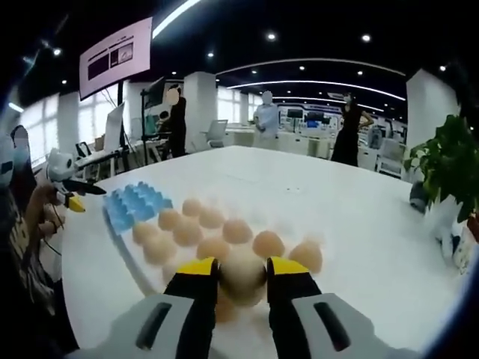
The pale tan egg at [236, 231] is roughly 42 mm across.
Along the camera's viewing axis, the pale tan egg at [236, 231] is 215 mm out.
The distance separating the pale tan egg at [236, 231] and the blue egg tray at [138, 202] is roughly 247 mm.
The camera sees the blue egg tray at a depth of 305 mm.
